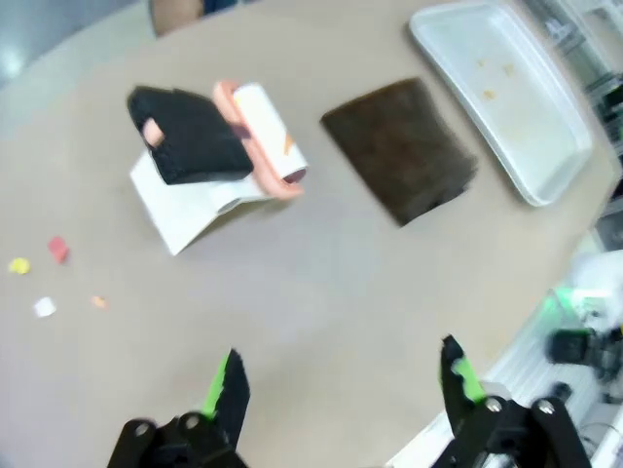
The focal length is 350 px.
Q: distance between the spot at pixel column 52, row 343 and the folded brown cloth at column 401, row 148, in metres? around 0.46 metres
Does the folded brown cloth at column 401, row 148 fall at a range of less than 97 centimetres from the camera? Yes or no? yes
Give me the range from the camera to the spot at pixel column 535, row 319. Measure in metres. around 0.63 metres
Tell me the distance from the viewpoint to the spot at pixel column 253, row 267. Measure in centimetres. around 36 centimetres
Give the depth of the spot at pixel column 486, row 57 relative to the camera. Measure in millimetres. around 520 millimetres
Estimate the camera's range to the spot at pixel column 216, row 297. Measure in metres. around 0.35 metres
